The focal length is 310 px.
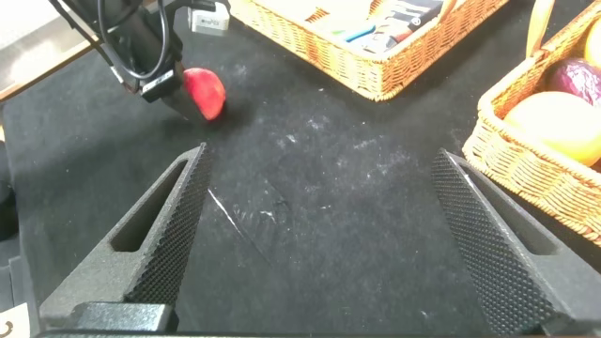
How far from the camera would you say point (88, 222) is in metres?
0.385

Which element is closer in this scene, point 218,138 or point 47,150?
point 218,138

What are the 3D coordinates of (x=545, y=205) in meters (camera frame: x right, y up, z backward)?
(0.217, -0.029, -0.266)

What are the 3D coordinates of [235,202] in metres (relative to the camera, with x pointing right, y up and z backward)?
(-0.073, -0.035, -0.353)

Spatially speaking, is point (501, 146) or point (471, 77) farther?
point (471, 77)

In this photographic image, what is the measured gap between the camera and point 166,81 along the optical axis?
33.7cm

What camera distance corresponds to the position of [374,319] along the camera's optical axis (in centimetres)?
25.7

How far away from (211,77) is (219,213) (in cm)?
18.4

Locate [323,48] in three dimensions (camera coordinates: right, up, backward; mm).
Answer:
(33, 164, -403)

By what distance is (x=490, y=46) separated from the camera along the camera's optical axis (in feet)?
1.289

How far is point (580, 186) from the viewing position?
0.227 metres

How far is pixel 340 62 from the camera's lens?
392 millimetres

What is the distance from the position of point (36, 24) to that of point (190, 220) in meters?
2.730

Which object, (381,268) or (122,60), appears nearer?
(381,268)

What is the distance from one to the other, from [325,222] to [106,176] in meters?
0.318

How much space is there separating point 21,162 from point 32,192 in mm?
87

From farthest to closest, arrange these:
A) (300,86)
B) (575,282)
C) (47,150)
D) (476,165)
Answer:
(47,150) → (300,86) → (476,165) → (575,282)

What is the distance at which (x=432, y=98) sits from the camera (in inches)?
14.51

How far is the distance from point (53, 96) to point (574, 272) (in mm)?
763

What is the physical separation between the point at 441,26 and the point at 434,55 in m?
0.038

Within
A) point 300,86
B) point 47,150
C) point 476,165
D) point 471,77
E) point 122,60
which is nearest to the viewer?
point 476,165

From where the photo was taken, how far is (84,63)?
623mm

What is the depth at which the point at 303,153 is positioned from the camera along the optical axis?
0.368 meters
